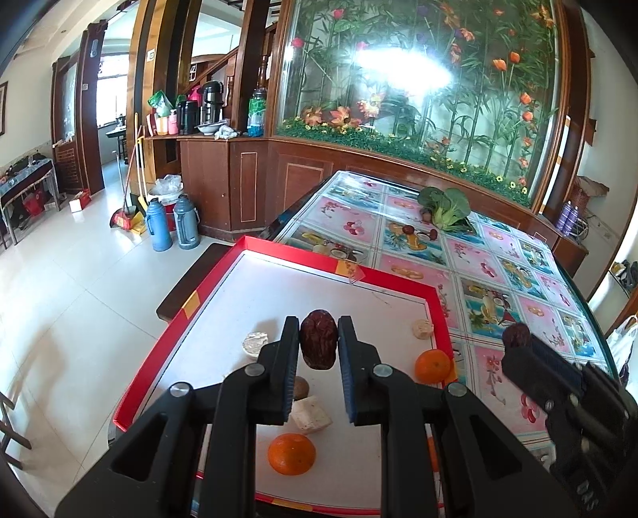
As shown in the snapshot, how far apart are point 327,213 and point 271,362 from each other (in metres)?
0.407

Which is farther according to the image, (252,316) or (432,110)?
(432,110)

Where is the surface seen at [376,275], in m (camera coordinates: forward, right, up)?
(0.300, 0.074, -0.015)

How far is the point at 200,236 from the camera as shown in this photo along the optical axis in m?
1.625

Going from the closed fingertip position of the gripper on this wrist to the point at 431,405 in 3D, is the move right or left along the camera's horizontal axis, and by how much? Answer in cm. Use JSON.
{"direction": "right", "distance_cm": 3.8}

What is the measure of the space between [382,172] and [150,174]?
173.2 centimetres

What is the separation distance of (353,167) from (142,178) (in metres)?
1.628

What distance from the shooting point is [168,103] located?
3.998 ft

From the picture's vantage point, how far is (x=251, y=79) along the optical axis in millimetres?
1198

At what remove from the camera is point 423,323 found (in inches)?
10.18

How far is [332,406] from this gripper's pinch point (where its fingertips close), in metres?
0.098

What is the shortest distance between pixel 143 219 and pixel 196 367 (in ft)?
6.697

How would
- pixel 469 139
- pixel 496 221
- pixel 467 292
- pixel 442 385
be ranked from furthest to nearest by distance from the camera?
pixel 469 139, pixel 496 221, pixel 467 292, pixel 442 385

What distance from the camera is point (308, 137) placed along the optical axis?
131.7 centimetres

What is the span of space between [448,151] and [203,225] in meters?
1.684

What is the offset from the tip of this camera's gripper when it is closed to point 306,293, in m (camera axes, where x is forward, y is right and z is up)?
(0.151, -0.011, -0.001)

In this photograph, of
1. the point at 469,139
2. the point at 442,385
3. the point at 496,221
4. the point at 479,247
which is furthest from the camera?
the point at 469,139

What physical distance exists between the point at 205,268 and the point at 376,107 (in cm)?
119.8

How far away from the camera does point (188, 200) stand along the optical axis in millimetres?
1407

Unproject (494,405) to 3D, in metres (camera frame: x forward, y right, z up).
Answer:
(0.183, 0.197, -0.158)

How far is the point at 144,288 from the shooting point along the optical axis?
115.9 cm

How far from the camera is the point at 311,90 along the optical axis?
3.872 feet

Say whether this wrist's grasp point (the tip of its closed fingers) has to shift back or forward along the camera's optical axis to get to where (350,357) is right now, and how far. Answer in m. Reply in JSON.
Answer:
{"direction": "back", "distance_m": 0.043}

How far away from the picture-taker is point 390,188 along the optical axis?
2.181 ft

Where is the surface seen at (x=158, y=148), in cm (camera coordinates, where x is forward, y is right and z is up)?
(146.9, -123.2, 89.2)

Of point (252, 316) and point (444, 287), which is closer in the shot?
point (252, 316)

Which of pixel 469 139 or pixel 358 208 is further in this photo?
pixel 469 139
